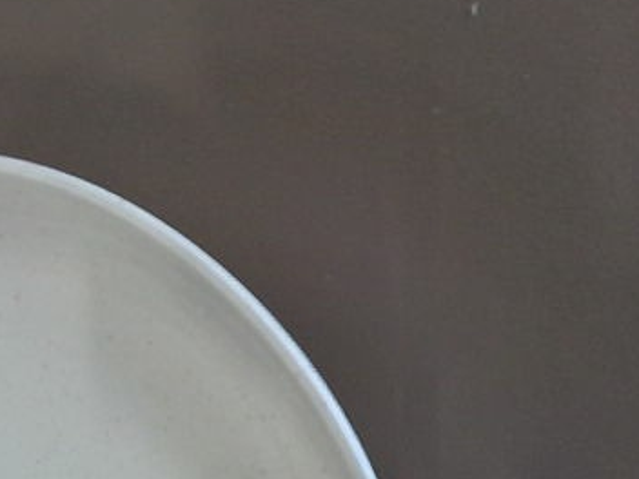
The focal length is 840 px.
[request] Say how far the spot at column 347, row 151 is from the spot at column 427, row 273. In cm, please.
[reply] 3.2 cm
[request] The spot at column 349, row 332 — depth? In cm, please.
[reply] 19.0 cm
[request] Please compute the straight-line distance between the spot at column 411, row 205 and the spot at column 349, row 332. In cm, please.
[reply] 3.3 cm
